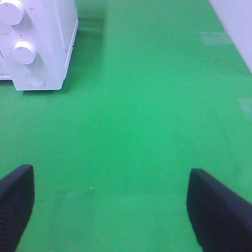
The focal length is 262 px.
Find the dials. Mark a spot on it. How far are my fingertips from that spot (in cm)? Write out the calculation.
Where the fingertips would meet: at (113, 184), depth ≈ 12.0 cm
Dials: at (25, 51), depth ≈ 44.1 cm
Ahead = object depth − fingertip depth = 44.1 − 12.0 = 32.1 cm
Right of the fingertips ≈ -14.8 cm
Down from the fingertips ≈ -13.9 cm
Straight-line distance = √(ahead² + right² + down²) = √(32.1² + (-14.8)² + (-13.9)²) = 38.0 cm
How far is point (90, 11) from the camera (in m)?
0.78
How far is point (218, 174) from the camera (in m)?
0.39
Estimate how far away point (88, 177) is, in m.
0.40
